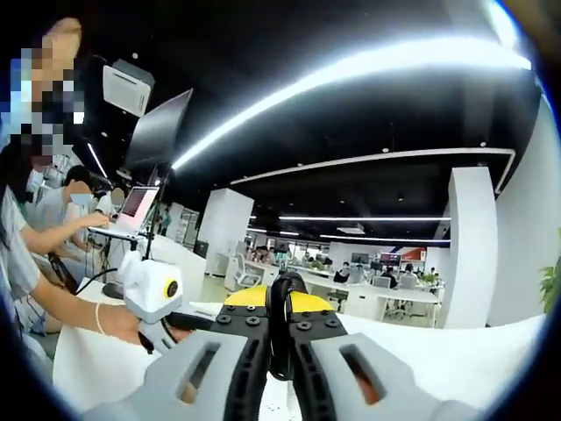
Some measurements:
In camera coordinates, the spot at pixel (385, 298) has a depth of 2.01 m.
The camera's distance to the spot at pixel (284, 217) comes out to 5.24 m.
A string stretched from the spot at pixel (269, 139) to the spot at pixel (249, 224) would measure 3.04 m.
The Euclidean distance from the spot at pixel (284, 217) to the spot at pixel (218, 252) measures 2.05 m.
